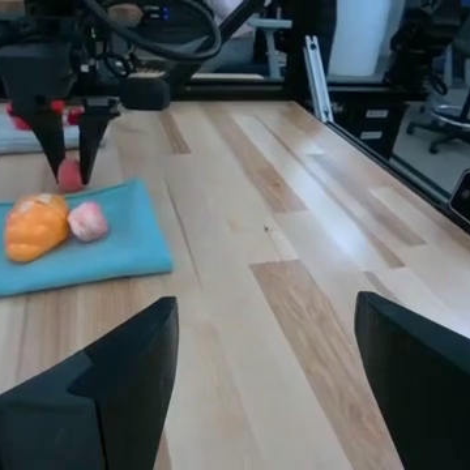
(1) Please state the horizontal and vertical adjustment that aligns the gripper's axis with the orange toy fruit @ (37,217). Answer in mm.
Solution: Left 151mm; down 36mm.
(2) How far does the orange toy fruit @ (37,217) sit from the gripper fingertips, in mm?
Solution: Approximately 255mm.
